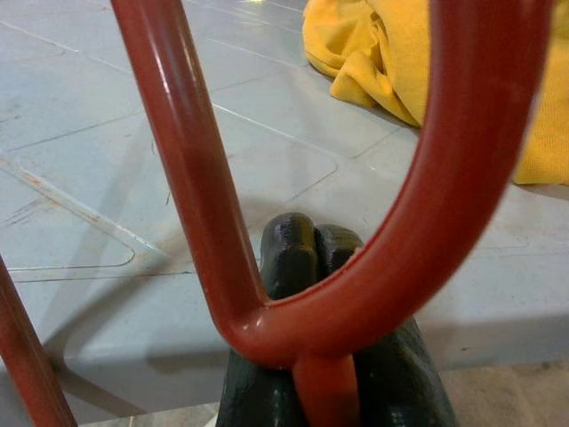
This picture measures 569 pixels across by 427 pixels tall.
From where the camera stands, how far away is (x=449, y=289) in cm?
13.5

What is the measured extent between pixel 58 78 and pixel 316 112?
17.2 centimetres

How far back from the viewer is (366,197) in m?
0.18

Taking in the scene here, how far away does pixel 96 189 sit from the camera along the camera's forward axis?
0.15 m

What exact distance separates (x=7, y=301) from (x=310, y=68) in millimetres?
280

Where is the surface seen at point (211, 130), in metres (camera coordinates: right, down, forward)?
(-0.012, -0.013, 0.057)

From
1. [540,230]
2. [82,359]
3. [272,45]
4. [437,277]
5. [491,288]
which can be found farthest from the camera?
[272,45]

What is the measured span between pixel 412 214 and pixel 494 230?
0.464 feet

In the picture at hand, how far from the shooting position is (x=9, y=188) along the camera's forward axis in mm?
145

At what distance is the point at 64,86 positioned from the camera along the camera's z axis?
22.7 centimetres

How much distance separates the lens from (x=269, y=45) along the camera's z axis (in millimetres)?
346

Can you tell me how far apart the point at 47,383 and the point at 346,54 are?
268mm

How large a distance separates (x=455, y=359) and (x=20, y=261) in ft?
0.51

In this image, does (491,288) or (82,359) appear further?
(491,288)

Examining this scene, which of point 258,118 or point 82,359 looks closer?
point 82,359

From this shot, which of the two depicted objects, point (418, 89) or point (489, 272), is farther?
point (418, 89)

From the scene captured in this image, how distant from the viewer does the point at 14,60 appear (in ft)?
0.82

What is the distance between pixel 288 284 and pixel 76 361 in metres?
0.07

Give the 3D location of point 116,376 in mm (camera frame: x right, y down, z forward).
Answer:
(-47, 45, 99)

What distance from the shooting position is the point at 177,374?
10.2cm

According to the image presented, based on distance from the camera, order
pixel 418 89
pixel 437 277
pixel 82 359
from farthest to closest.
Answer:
pixel 418 89 → pixel 82 359 → pixel 437 277

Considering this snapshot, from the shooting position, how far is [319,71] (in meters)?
0.30

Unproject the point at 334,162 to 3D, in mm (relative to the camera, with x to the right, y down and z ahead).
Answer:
(25, -28, 198)
